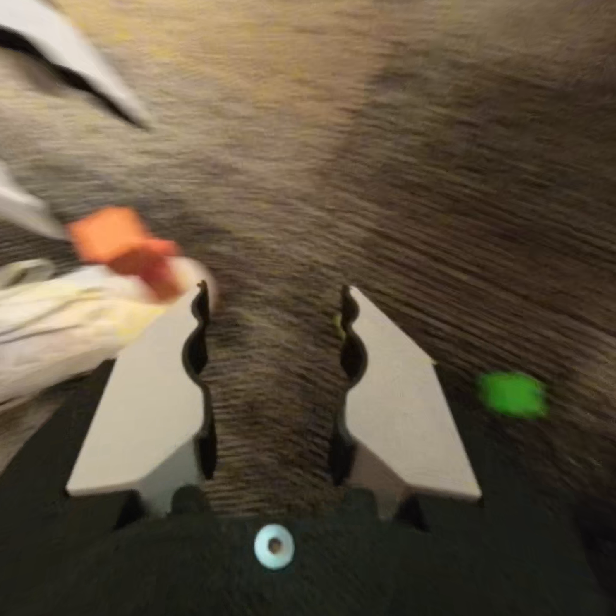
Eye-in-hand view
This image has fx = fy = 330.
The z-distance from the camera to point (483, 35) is 33.5 centimetres.
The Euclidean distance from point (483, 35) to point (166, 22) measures 32.9 centimetres.
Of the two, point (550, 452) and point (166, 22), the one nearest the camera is point (550, 452).
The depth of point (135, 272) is 19.6 centimetres.
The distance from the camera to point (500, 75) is 32.9 centimetres.
